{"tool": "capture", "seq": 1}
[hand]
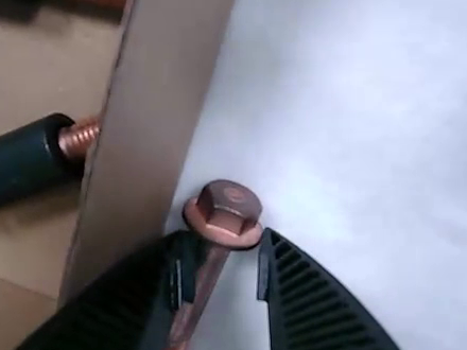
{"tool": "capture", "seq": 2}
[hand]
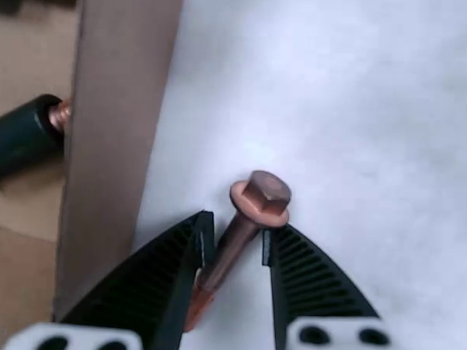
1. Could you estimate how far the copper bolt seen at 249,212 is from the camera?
11.5 centimetres
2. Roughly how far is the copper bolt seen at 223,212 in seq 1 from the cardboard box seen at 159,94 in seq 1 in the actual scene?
3.7 centimetres
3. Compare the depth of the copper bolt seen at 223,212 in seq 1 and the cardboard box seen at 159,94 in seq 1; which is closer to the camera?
The cardboard box
